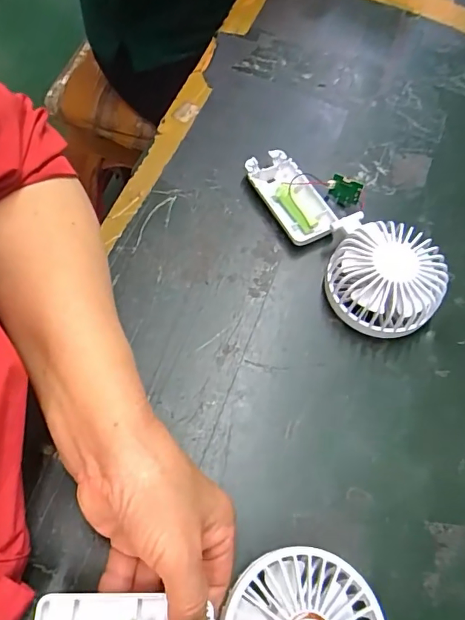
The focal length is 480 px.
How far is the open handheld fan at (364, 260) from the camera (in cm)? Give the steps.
Endpoints: (245, 169), (447, 286)
Real size: about 18.8 cm
Size in pixels = sqrt((447 - 245)^2 + (286 - 169)^2) = 233 px
Depth = focal length * real size / size in pixels = 480 * 18.8 / 233 = 38.7 cm
